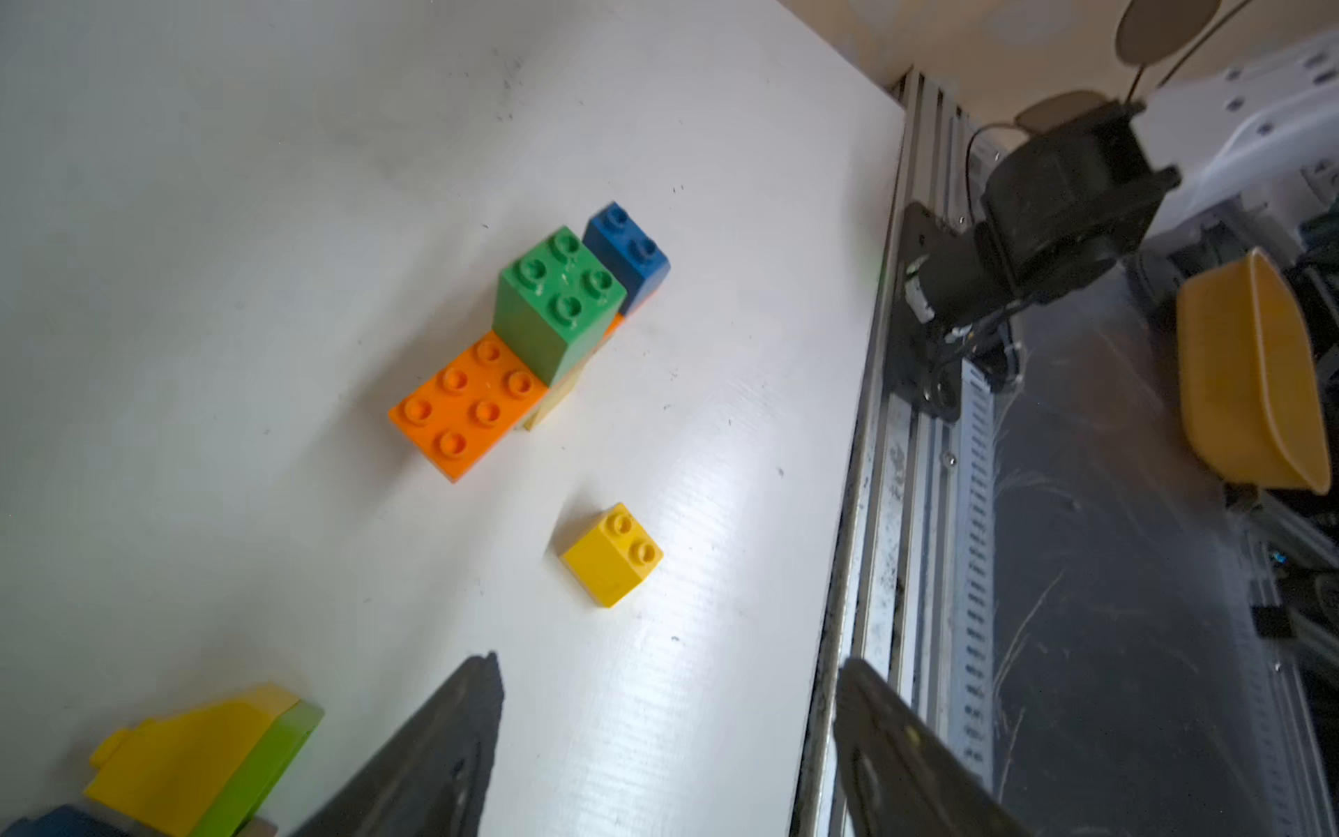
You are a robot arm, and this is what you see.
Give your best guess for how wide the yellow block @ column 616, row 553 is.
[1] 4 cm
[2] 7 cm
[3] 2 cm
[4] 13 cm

1

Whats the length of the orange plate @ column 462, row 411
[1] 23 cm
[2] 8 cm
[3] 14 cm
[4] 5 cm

4

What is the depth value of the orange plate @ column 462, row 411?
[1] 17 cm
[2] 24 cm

1

